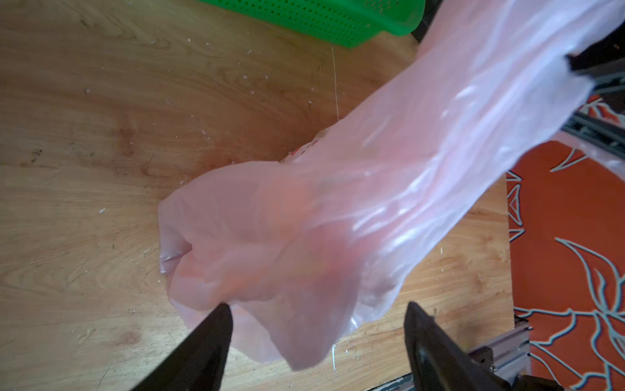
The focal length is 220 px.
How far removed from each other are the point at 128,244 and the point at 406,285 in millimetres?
380

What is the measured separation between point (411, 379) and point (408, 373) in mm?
15

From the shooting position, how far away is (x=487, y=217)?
0.518 m

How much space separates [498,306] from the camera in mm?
516

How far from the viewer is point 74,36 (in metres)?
0.195

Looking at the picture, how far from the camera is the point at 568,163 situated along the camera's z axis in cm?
53.8

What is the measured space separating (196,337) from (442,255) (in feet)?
1.508

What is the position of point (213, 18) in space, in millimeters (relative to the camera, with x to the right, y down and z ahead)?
(-113, -190, 249)

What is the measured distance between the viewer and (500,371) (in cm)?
50.6

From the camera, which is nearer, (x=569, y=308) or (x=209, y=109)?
(x=209, y=109)

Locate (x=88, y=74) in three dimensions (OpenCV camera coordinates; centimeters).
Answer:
(-20.0, -10.1, 19.8)

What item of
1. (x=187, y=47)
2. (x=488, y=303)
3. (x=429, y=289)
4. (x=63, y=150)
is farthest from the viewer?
(x=488, y=303)

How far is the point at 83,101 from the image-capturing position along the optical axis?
0.196 m

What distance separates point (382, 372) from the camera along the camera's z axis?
13.40 inches

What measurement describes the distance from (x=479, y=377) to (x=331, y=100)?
31.4 centimetres

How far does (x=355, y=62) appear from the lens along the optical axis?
0.345 meters

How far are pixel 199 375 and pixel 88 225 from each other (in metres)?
0.200

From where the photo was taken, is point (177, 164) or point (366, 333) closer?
point (177, 164)

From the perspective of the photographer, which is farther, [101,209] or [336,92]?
[336,92]

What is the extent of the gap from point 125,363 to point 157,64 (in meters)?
0.263

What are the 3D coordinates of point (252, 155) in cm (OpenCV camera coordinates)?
(-7.0, -4.5, 26.4)

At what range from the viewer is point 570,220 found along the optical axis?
1.745 feet

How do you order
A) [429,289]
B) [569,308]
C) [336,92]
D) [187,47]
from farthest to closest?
1. [569,308]
2. [429,289]
3. [336,92]
4. [187,47]
